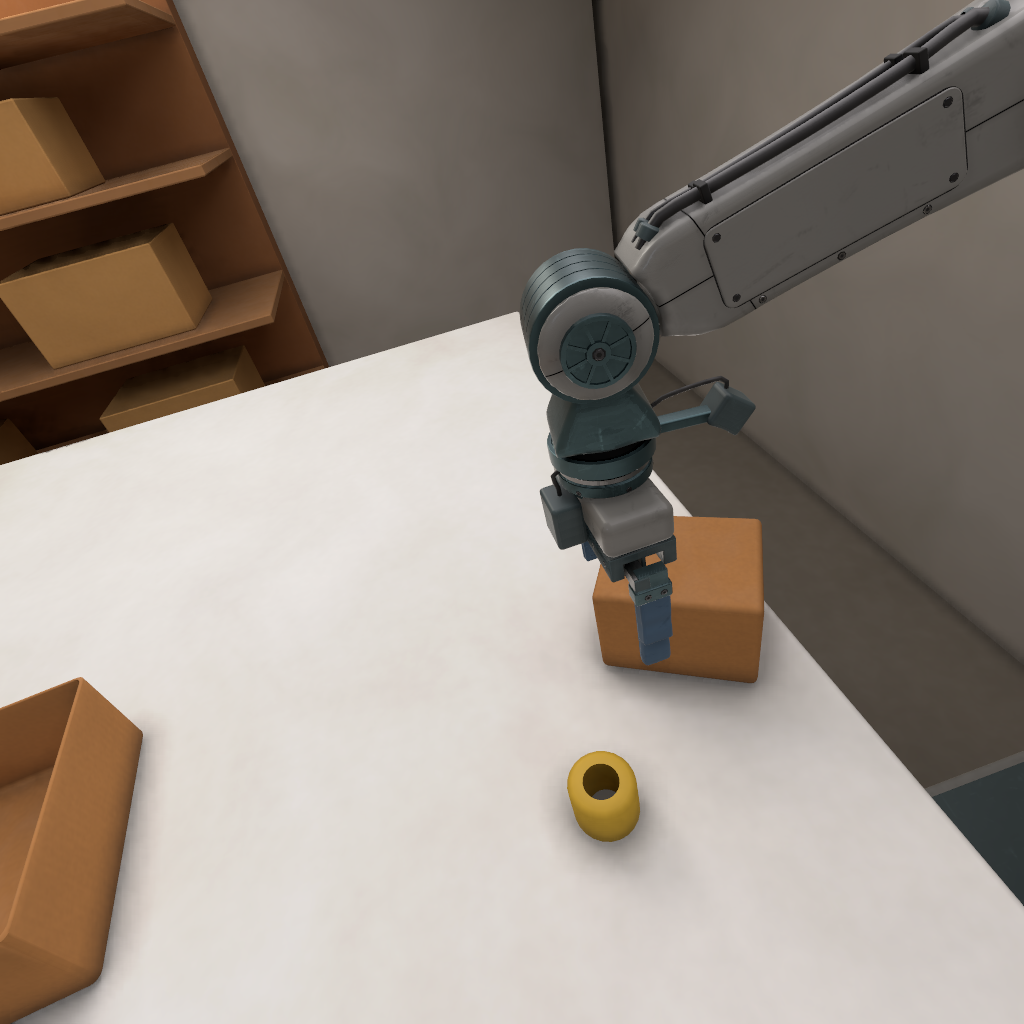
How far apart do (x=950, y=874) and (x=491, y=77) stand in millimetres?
2818

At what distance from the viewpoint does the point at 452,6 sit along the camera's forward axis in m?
2.208

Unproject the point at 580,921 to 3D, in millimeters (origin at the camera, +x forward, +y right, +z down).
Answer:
(531, 62, 371)

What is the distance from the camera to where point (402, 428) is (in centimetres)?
132.8

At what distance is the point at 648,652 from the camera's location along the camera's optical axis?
415 millimetres

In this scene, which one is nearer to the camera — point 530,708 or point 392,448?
point 530,708

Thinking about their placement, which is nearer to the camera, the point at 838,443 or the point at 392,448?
the point at 392,448

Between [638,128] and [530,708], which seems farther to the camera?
[638,128]

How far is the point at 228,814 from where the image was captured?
0.682 metres

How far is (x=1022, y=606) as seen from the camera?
1.310m

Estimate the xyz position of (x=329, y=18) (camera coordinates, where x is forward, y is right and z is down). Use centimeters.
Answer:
(214.2, -66.8, -180.7)

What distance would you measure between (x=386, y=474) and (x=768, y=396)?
57.27 inches

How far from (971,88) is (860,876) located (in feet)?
1.895

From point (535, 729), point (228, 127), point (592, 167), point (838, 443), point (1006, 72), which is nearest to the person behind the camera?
point (1006, 72)

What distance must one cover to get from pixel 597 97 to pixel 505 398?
6.352 feet

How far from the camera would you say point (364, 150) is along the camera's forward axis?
7.865ft

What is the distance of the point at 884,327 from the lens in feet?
4.726

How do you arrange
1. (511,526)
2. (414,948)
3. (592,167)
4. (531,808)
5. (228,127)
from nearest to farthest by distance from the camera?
1. (414,948)
2. (531,808)
3. (511,526)
4. (228,127)
5. (592,167)

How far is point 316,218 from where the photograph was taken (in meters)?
2.493

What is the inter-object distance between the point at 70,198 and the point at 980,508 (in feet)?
8.226

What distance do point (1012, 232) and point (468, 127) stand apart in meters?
2.063

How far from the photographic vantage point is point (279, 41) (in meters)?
2.144

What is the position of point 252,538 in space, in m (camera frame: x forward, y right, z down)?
(1.109, -0.492, 0.050)
